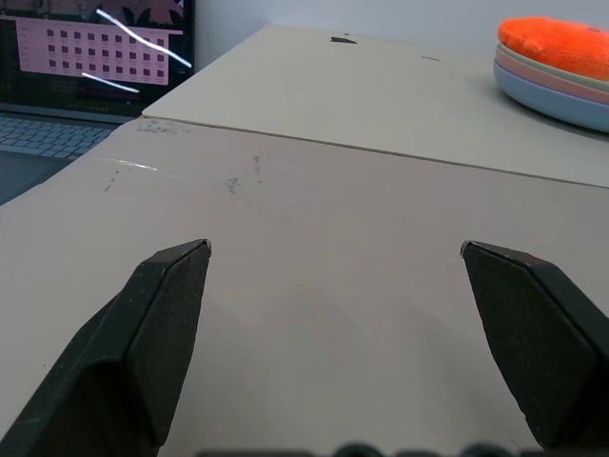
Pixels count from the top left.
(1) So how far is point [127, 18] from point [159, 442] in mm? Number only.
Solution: 654
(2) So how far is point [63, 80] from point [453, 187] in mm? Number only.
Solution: 652
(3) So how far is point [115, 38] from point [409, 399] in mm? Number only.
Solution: 662
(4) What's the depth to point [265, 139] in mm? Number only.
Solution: 241
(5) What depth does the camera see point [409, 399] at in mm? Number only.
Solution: 108
